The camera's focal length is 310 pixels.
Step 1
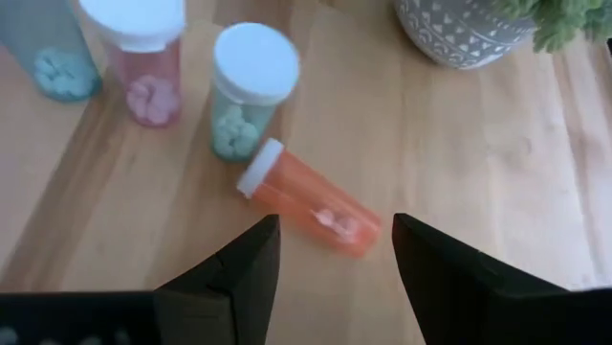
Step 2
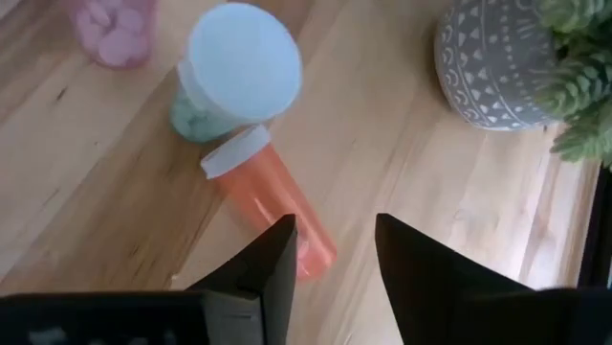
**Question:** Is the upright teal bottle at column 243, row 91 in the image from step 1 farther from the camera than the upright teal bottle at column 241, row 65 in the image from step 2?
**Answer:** Yes.

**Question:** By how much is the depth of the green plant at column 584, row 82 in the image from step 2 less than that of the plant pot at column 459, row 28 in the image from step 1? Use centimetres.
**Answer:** 6.3

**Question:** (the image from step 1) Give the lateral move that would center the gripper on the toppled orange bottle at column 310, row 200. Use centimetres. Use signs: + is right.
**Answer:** -1.1

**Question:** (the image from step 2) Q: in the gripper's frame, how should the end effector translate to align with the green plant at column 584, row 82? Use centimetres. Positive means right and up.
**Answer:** (9.0, 4.7)

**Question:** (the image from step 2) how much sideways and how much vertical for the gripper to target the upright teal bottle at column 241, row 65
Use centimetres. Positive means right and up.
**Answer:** (-2.6, 5.4)

